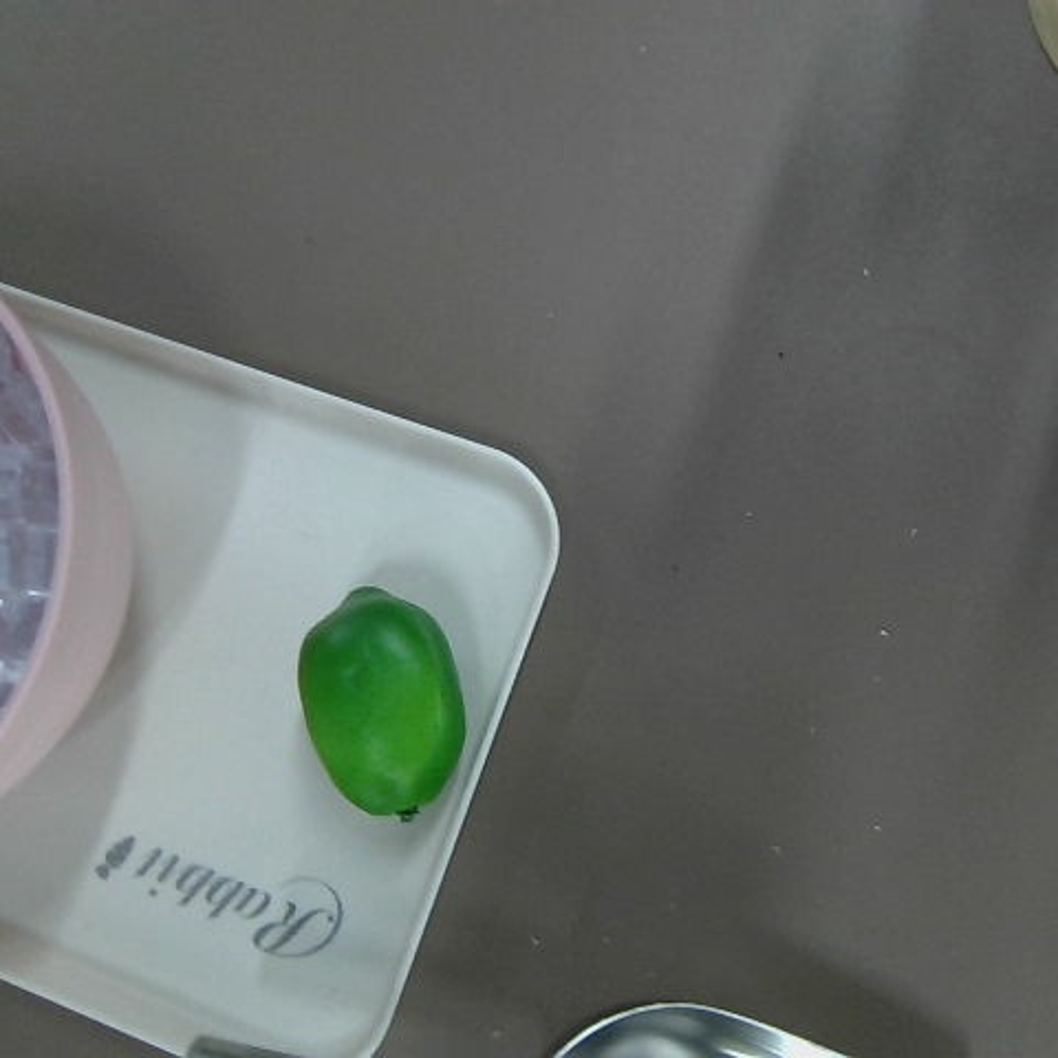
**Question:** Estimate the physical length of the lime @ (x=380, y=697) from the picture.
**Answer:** 2.9 inches.

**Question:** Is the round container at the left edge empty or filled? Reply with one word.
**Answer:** Filled

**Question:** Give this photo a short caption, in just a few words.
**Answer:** Green fruit on a white tray

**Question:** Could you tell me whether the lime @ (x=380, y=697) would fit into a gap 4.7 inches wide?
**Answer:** Yes.

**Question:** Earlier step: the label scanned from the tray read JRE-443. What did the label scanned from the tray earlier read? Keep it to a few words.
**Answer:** JRE-443

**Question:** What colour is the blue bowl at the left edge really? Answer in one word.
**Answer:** Pink

